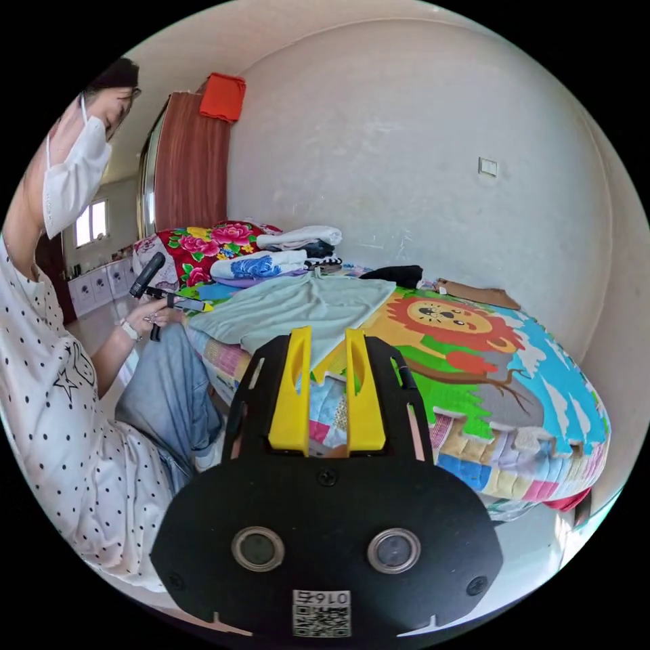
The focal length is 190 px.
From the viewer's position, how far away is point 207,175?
4.595ft

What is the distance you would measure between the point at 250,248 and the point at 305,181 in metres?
0.76

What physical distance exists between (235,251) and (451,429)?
1.47m

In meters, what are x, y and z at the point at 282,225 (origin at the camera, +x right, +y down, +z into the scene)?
(-0.432, -1.003, 1.630)

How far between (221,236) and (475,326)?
5.385ft

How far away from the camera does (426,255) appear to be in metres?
1.19

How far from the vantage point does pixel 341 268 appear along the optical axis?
1.47 meters

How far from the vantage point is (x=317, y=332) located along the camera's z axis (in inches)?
18.28

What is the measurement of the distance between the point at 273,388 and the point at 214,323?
559 millimetres

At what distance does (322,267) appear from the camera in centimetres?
116.0

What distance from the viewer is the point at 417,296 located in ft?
2.62

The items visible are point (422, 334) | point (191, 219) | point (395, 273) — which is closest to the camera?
point (422, 334)

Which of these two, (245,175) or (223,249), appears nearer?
(223,249)

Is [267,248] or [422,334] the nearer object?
[422,334]

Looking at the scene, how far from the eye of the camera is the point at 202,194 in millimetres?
1471

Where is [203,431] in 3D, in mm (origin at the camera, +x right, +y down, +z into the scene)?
(-553, 449, 677)

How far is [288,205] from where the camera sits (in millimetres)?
1505

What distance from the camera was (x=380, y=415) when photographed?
0.07 meters

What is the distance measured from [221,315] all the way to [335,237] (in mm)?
933

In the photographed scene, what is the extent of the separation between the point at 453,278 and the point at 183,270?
1722 mm

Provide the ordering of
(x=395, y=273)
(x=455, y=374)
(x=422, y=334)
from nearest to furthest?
(x=455, y=374), (x=422, y=334), (x=395, y=273)

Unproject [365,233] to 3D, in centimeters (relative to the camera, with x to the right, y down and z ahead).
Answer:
(28.9, -74.1, 133.0)

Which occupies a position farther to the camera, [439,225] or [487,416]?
[439,225]
